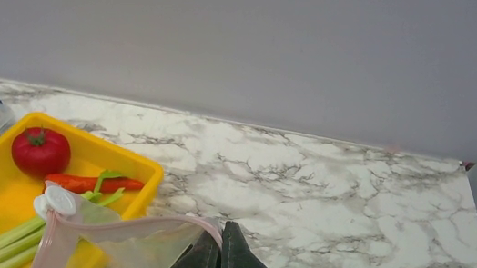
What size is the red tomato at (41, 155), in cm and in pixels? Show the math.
Actual span ≈ 7.4 cm
Edges: (41, 128), (41, 177)
Span in pixels = 177 - 128 = 49 px
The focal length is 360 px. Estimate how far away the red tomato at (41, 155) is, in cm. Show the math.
Distance from the camera = focal length * actual span / span in pixels = 360 * 7.4 / 49 = 54.4 cm
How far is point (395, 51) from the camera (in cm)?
52.6
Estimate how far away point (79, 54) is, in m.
0.621
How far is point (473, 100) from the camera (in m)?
0.574
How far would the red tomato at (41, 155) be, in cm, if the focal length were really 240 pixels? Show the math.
Distance from the camera = focal length * actual span / span in pixels = 240 * 7.4 / 49 = 36.2 cm
